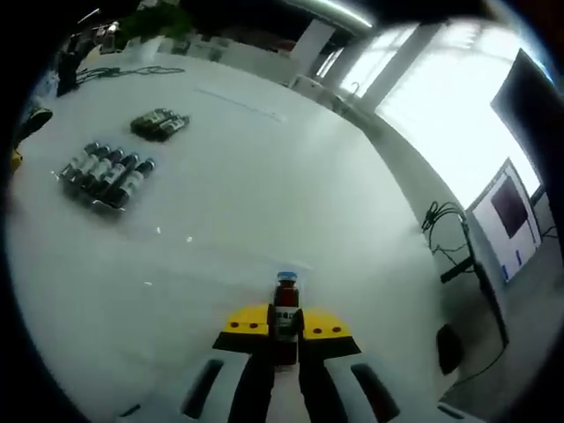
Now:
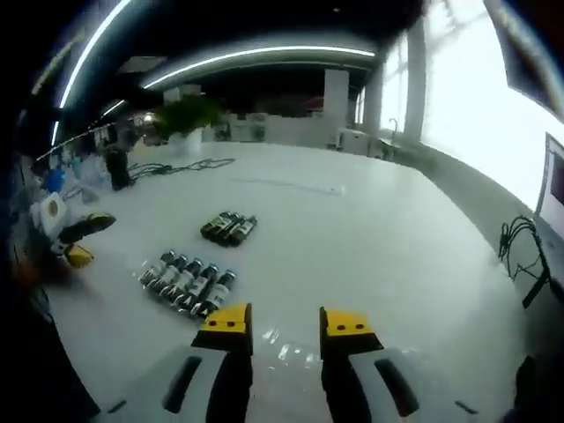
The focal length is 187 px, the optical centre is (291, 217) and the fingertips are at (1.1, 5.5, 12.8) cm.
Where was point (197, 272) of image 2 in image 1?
[117, 161]
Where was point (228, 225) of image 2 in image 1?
[160, 119]
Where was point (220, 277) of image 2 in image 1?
[139, 165]
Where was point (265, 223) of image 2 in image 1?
[197, 126]
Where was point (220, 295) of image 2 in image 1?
[134, 182]
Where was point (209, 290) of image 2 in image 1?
[125, 178]
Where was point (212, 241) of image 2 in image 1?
[140, 135]
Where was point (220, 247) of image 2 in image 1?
[147, 141]
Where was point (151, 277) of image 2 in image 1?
[70, 170]
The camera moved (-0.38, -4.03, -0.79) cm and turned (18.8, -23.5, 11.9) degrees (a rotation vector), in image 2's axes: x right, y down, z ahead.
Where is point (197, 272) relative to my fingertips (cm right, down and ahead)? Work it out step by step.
Same point in image 1: (117, 161)
Lens distortion: too large to triangulate
Depth ≈ 19.6 cm
Right of the camera ≈ -11.2 cm
Down from the camera ≈ 6.6 cm
Offset = (right, down, depth) - fingertips = (-11.2, 6.6, 19.6) - (1.1, 5.5, 12.8) = (-12.3, 1.1, 6.8) cm
Is that point where the fingertips would close? no
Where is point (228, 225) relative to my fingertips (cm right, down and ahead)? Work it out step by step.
Same point in image 1: (160, 119)
Lens distortion: too large to triangulate
Depth ≈ 28.6 cm
Right of the camera ≈ -10.0 cm
Down from the camera ≈ 1.3 cm
Offset = (right, down, depth) - fingertips = (-10.0, 1.3, 28.6) - (1.1, 5.5, 12.8) = (-11.1, -4.2, 15.8) cm
Is that point where the fingertips would close? no
